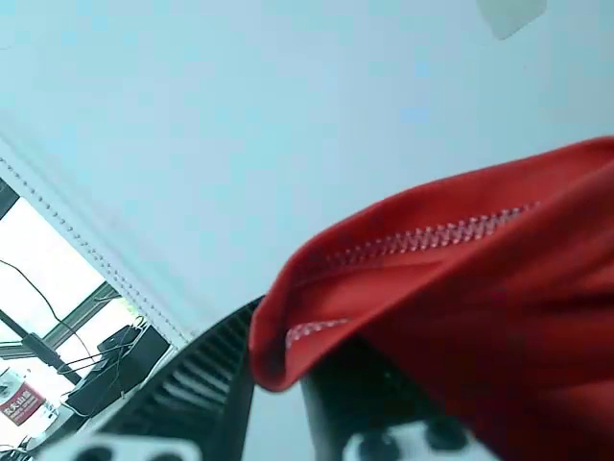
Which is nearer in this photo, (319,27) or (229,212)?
(319,27)

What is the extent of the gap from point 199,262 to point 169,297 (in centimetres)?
6.0

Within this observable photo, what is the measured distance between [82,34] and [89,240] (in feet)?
0.755

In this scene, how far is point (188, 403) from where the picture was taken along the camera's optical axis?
8.9cm

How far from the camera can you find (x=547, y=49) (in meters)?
0.464

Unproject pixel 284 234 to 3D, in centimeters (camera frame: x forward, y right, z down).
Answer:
(52.0, -2.6, 0.4)

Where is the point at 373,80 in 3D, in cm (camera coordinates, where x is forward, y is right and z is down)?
(46.9, 7.3, -16.3)

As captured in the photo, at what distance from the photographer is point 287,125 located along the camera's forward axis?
48.4cm

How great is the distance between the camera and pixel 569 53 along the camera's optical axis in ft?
1.522

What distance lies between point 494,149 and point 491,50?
0.106 metres

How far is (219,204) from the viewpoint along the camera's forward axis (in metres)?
0.512

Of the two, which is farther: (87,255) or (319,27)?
(87,255)

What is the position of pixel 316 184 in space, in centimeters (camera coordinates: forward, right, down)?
(50.2, 1.2, -5.4)

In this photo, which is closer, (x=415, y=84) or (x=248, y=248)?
(x=415, y=84)

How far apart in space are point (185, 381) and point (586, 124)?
0.543 m

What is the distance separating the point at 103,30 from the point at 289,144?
22.7 centimetres

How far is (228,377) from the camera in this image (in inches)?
3.88

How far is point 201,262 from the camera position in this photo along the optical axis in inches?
21.01

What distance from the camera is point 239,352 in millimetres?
108

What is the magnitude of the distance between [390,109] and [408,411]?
434 mm

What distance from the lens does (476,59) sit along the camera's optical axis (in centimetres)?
46.4
